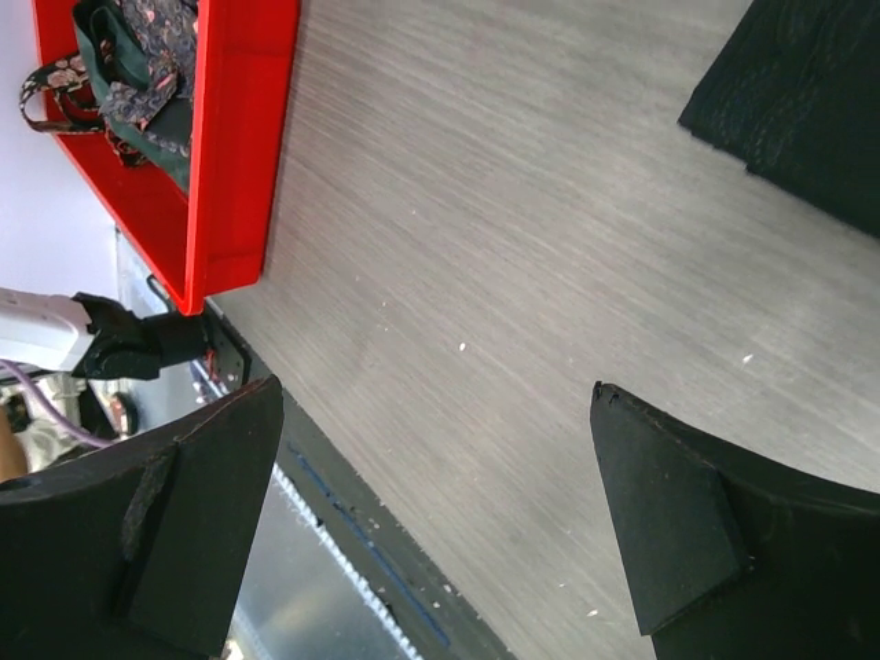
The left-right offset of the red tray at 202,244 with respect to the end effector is 7.7 inches to the left.
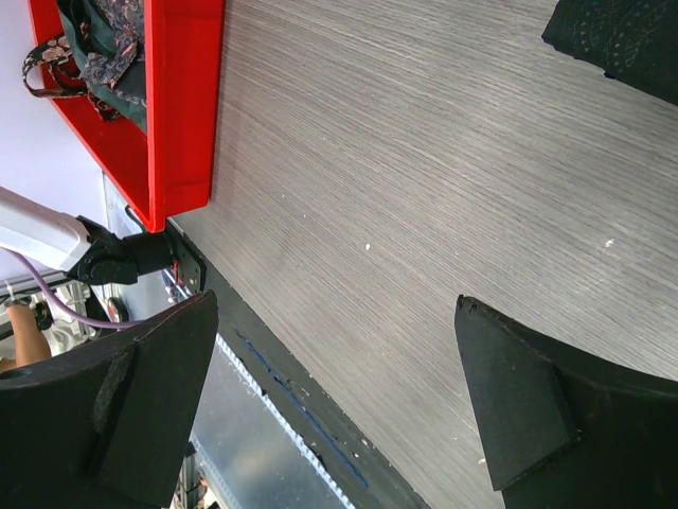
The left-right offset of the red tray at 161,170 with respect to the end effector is 7.3 inches to the left.
